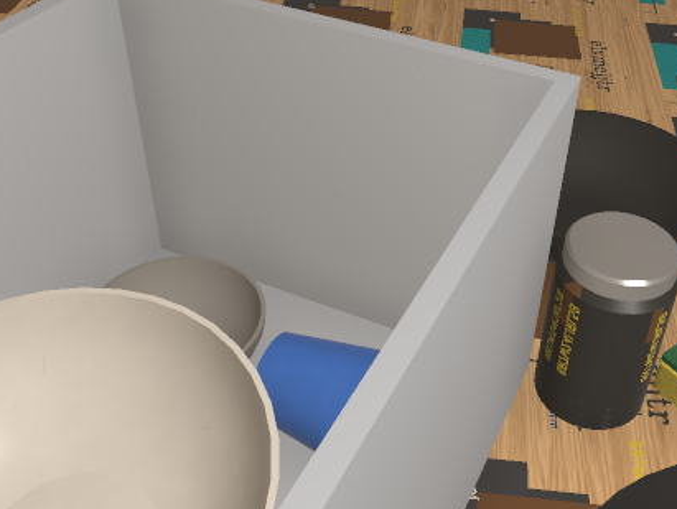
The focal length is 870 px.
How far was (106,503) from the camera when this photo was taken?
402 mm

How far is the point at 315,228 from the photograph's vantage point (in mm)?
581

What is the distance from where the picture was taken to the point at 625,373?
1.634 feet

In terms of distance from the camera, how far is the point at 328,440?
0.874 ft

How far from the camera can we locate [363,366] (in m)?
0.483

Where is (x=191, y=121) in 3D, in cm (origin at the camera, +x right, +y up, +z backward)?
(-9.6, 8.8, -57.6)

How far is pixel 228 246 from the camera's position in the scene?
635mm

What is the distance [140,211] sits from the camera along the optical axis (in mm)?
635

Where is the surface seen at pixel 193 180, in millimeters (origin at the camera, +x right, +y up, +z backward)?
(-100, 52, -610)

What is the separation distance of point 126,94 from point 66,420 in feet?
0.790

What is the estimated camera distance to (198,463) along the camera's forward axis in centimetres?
40.0

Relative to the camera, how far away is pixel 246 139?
562mm

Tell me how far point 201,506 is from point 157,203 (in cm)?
30.2

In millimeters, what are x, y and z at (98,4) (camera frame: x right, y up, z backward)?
(-144, 151, -529)
